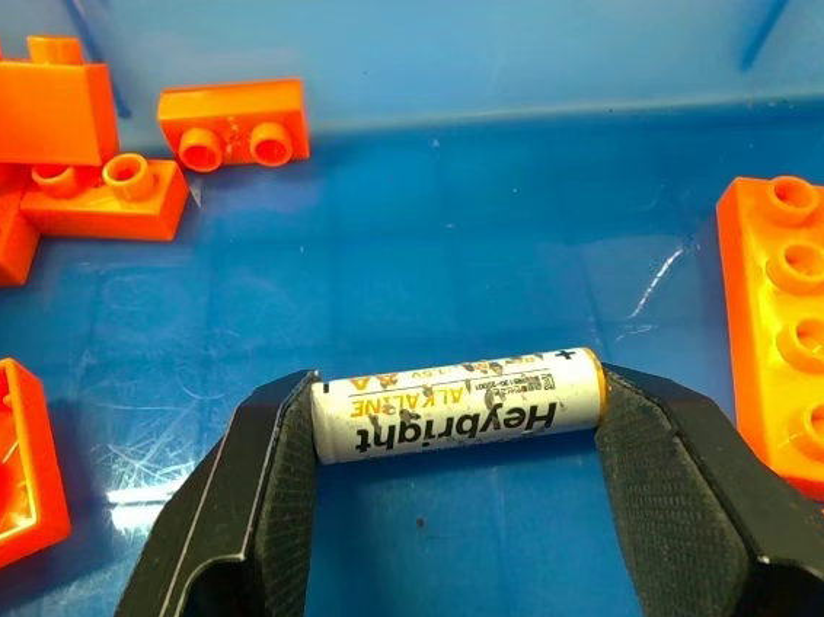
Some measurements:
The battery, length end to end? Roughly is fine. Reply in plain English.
2 inches.
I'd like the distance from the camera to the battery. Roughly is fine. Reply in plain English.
The depth is 4 inches.
